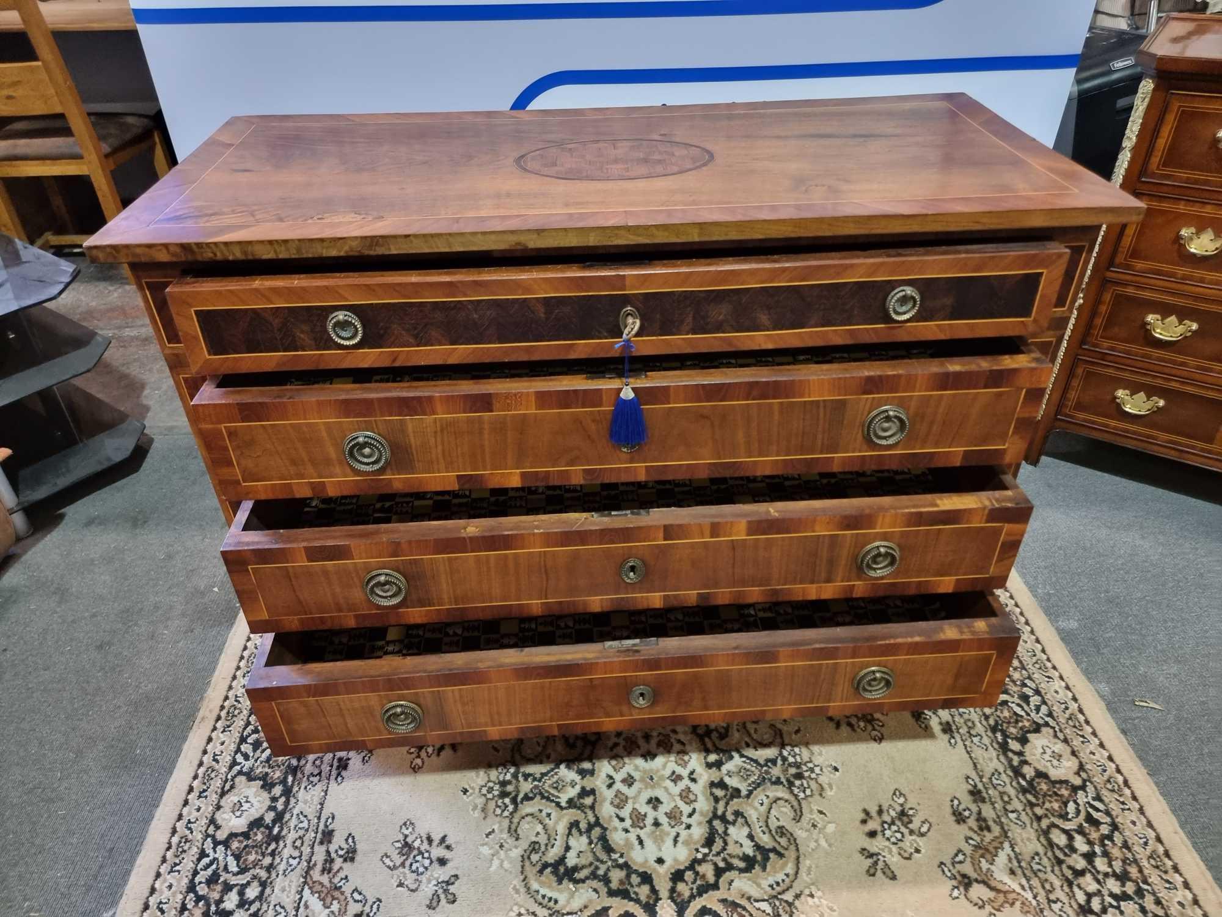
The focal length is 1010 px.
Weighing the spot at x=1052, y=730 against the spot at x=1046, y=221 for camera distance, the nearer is the spot at x=1046, y=221.
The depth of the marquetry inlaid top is 1.164 m.
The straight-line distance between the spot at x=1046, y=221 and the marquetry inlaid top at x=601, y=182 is 0.484 m.
